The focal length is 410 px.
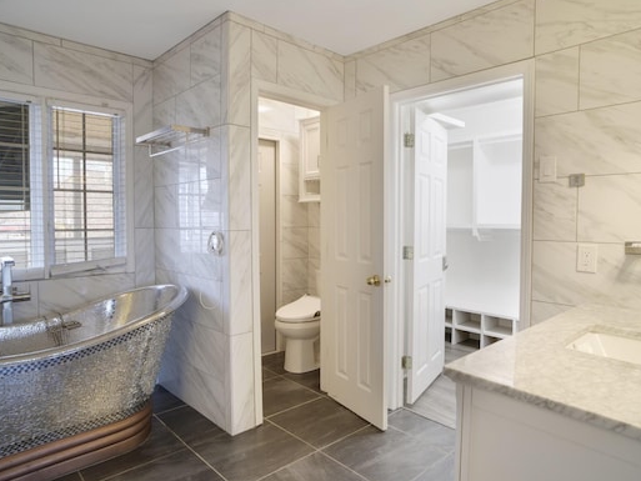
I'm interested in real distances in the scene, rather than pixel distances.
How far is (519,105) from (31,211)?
397 cm

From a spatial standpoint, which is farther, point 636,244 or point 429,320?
point 429,320

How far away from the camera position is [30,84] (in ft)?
8.73

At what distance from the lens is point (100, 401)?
2205 millimetres

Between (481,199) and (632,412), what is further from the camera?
(481,199)

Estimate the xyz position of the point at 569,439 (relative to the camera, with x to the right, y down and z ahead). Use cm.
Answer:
(56, 45, 93)

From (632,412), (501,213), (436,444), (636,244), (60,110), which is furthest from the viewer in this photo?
(501,213)

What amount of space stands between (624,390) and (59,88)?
334 centimetres

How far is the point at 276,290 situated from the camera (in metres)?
3.94

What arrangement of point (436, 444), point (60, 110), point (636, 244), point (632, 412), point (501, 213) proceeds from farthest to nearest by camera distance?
point (501, 213), point (60, 110), point (436, 444), point (636, 244), point (632, 412)

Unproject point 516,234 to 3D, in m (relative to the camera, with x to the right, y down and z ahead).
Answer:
(1.87, -0.06, 3.92)

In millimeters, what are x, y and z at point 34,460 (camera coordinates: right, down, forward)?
(-1407, 1082, 2054)

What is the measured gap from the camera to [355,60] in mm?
2937

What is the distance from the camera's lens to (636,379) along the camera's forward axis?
103cm

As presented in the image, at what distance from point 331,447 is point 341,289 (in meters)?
0.97

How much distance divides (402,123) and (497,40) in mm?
741

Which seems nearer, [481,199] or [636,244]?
[636,244]

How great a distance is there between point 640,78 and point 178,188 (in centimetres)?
267

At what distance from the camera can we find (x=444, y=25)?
240 cm

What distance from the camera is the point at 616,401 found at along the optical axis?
91 cm

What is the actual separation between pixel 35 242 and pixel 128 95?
123 cm

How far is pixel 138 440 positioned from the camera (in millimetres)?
2392

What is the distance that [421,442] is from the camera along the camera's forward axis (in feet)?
7.87
